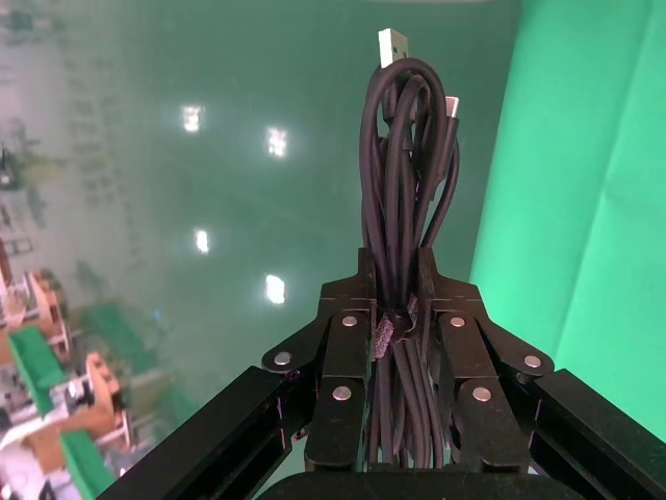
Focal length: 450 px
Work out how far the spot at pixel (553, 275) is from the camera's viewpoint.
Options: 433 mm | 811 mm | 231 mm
433 mm
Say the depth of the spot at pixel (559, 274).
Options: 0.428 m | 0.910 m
0.428 m
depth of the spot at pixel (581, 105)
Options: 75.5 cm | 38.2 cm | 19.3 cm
38.2 cm
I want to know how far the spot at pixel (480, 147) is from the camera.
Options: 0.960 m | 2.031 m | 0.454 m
0.454 m
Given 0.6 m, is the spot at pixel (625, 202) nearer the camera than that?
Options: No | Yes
Yes
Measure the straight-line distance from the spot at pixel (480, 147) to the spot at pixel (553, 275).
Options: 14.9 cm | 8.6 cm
14.9 cm
